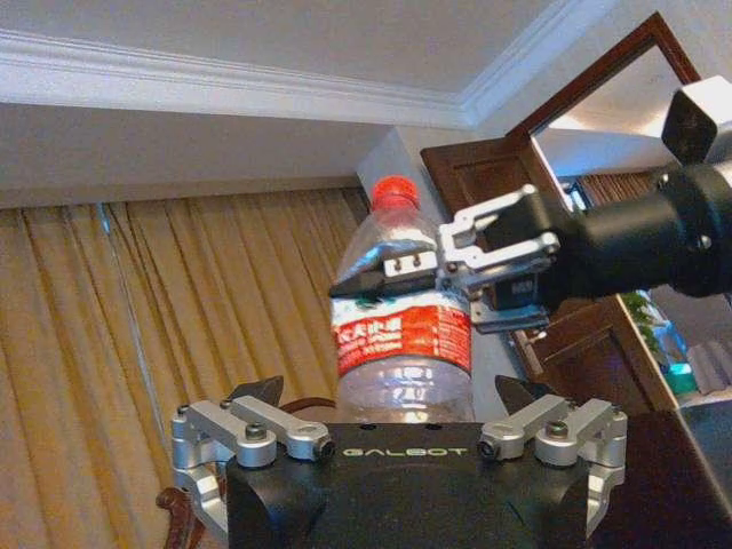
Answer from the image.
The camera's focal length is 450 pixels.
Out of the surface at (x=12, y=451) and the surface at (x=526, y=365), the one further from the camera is the surface at (x=526, y=365).
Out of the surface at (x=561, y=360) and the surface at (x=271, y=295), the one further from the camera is the surface at (x=271, y=295).
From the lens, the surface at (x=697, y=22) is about 1.98 metres away.
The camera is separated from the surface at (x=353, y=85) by 2.37 metres.
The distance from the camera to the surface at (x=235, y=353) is 2.33 metres.
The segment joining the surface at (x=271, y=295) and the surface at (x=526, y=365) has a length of 1.42 metres.
